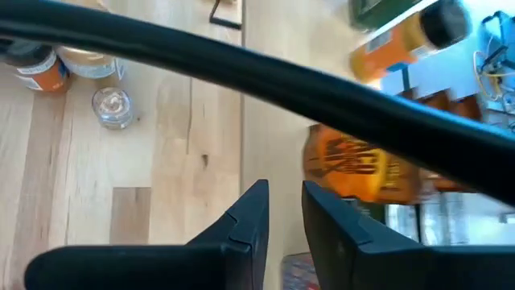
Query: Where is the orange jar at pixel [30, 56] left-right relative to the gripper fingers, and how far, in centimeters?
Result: 21.1 centimeters left.
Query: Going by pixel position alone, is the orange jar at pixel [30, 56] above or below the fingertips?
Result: Above.
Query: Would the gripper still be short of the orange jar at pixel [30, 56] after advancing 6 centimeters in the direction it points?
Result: Yes.
